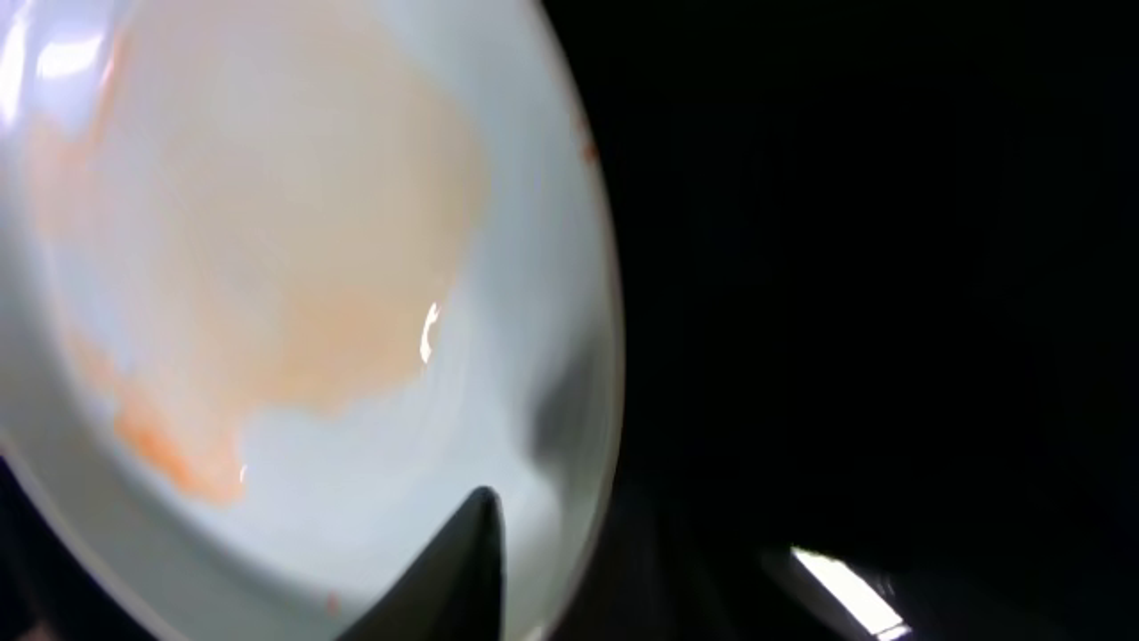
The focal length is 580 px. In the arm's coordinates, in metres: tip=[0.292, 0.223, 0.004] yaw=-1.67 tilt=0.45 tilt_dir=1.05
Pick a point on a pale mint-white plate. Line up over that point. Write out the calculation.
Pale mint-white plate: at (504, 421)
Where the gripper would land: (595, 488)
Offset right in the picture ~ -0.019 m
Offset up in the picture ~ 0.010 m
Picture right, in the arm's axes = (cos(yaw), sin(yaw)) = (cos(-1.67), sin(-1.67)) = (-0.099, -0.995)
Picture up, in the arm's axes = (-sin(yaw), cos(yaw)) = (0.995, -0.099)
Move = offset right * picture right + offset up * picture up = -0.019 * (-0.099, -0.995) + 0.010 * (0.995, -0.099) = (0.012, 0.018) m
New position = tip + move = (0.292, 0.223) + (0.012, 0.018) = (0.304, 0.241) m
Distance to move = sqrt(0.012**2 + 0.018**2) = 0.022 m
Lined up before the move (within 0.02 m)? 0.022 >= 0.02, so no
